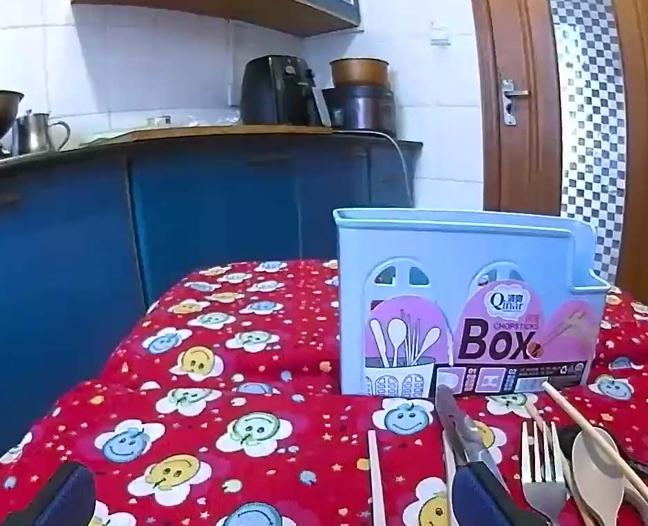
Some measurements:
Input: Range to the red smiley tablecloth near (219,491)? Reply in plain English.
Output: It's about 0.171 m away.
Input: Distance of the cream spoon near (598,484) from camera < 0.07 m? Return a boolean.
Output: False
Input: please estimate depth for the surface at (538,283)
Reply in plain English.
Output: 0.235 m, roughly.
